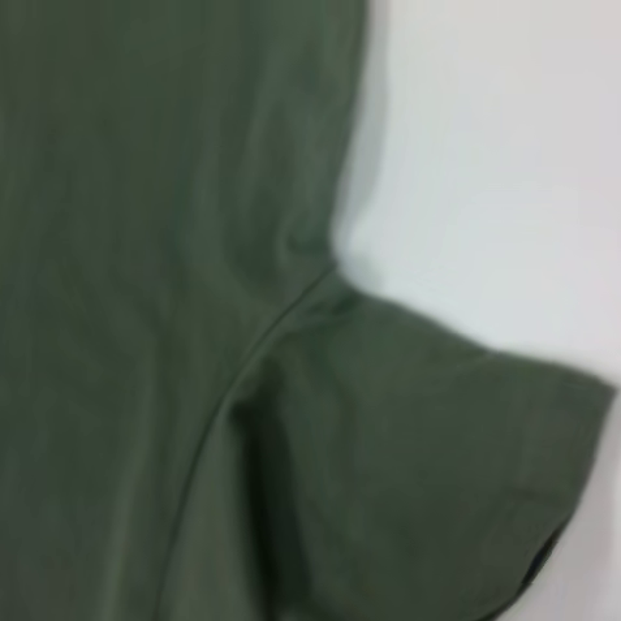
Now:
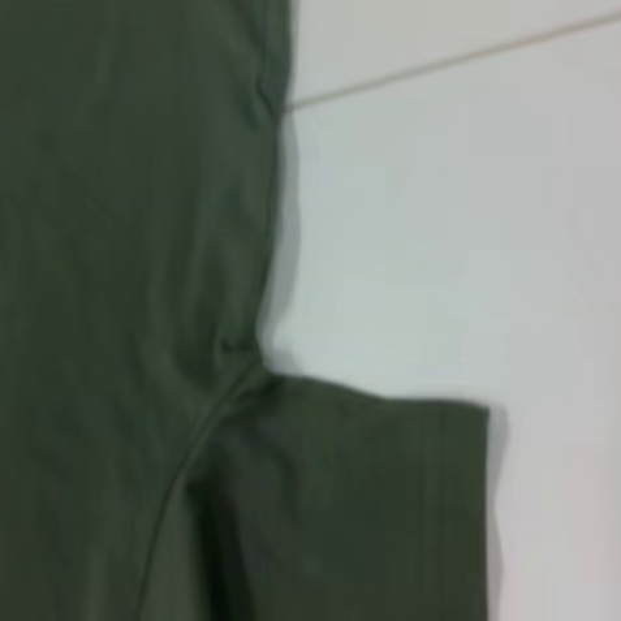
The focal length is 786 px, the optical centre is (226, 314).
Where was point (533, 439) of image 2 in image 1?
out of view
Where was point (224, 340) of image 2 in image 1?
[290, 238]
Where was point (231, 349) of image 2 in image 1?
[298, 248]
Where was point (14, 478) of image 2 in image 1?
[24, 383]
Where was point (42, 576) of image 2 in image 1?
[53, 500]
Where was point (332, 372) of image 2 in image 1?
[425, 286]
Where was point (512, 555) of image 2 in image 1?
out of view
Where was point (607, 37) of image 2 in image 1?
out of view
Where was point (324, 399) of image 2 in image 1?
[414, 317]
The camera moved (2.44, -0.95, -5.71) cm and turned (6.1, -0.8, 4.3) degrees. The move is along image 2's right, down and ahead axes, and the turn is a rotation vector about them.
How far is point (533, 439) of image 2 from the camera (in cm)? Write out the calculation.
Same point in image 1: out of view, so can't triangulate
Depth by eye ≈ 26.2 cm
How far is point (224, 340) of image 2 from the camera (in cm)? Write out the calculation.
Same point in image 1: (290, 238)
Lens distortion: small
Without the rotation = (290, 238) rotated by (-6.1, 0.8, -4.3) degrees = (298, 317)
Shift in x = 298 - 224 = 74 px
Pixels from centre = 298 - 226 = 72 px
Depth = (focal length · move right - pixels from centre · move ahead) / shift = (786 · 2.44 - 72 · (-5.71)) / 74 = (1917.84 - (-411.12)) / 74 = 2328.96 / 74 = 31.5 cm
